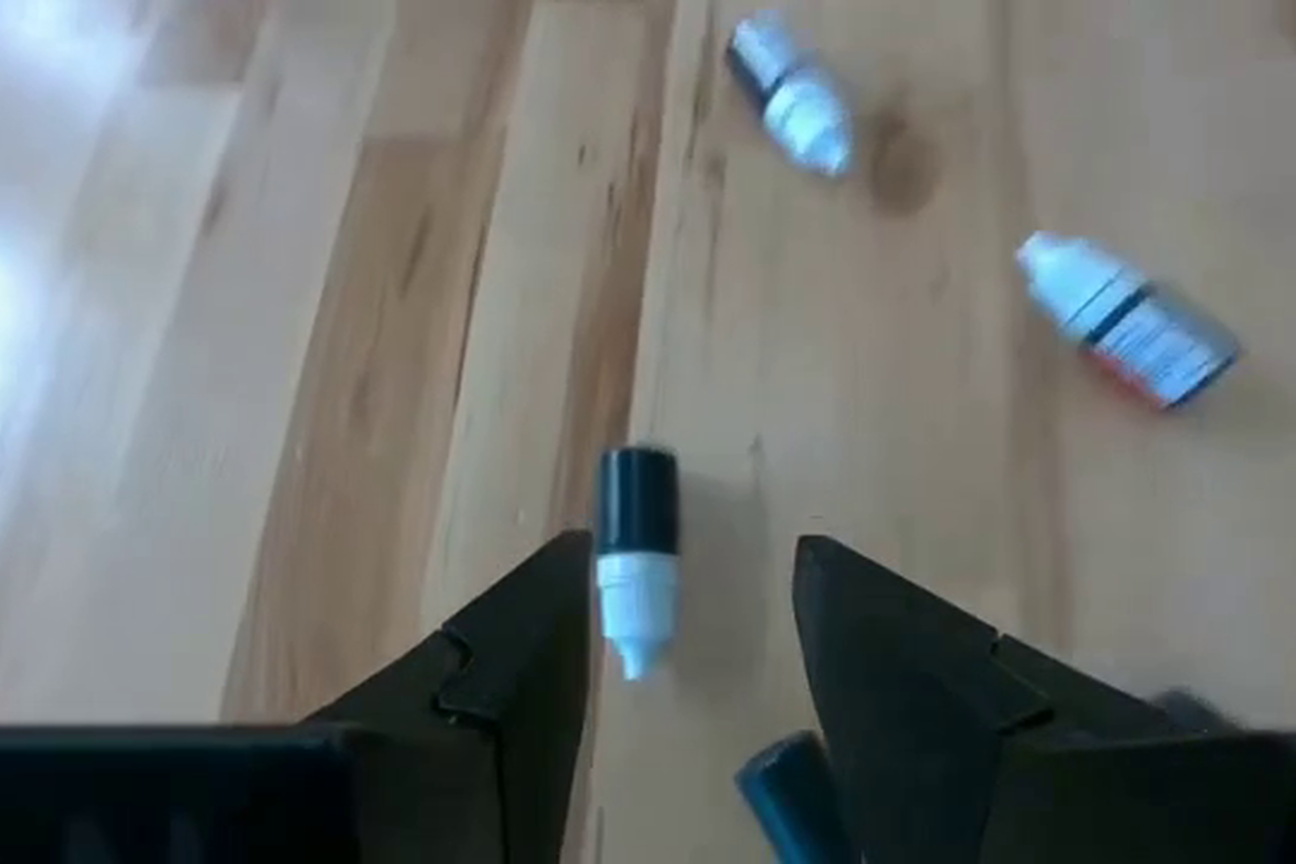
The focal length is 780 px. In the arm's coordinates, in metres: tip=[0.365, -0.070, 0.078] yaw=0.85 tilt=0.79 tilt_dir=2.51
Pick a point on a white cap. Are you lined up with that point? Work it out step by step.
White cap: pixel (637, 601)
Going straight down, the gripper lands at: (711, 655)
Gap right in the image ≈ -0.015 m
Gap up in the image ≈ 0.009 m
Image right, in the arm's axes = (cos(yaw), sin(yaw)) = (cos(0.85), sin(0.85)) = (0.660, 0.751)
Image up, in the arm's axes = (-sin(yaw), cos(yaw)) = (-0.751, 0.660)
Move = gap right · image right + gap up · image up = -0.015 · (0.660, 0.751) + 0.009 · (-0.751, 0.660) = (-0.017, -0.005) m
Goal = tip + move = (0.365, -0.070) + (-0.017, -0.005) = (0.348, -0.075) m
Distance to move = √((-0.017)² + (-0.005)²) = 0.018 m
Lined up (within 0.02 m)? 0.018 < 0.02, so yes
